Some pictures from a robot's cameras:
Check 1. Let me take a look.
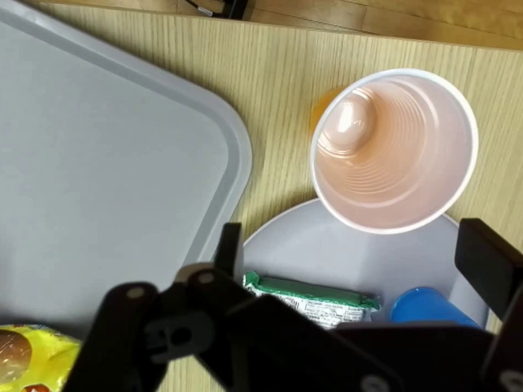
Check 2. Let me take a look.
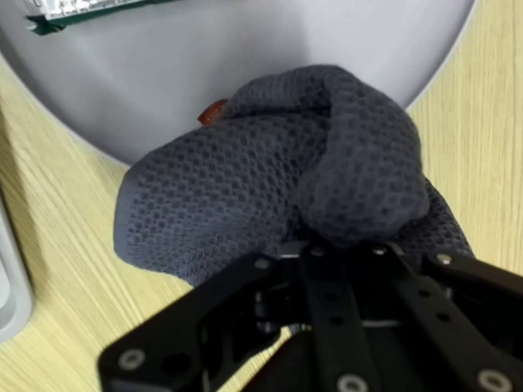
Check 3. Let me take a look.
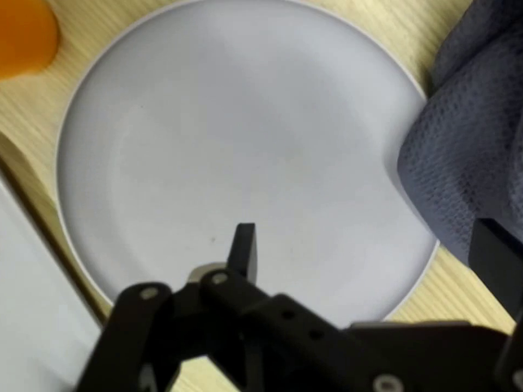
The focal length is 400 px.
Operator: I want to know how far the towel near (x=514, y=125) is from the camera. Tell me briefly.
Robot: About 20.8 cm.
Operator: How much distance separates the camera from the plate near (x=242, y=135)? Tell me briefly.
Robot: Close to 27.1 cm.
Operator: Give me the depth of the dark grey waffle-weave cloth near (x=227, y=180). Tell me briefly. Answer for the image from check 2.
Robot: Roughly 14.5 cm.
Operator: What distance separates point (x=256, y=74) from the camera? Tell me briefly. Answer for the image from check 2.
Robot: The depth is 23.9 cm.
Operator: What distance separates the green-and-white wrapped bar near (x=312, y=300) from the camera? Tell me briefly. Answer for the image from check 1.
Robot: 35.1 cm, roughly.
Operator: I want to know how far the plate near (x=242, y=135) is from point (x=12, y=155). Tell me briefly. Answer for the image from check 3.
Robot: Roughly 16.4 cm.
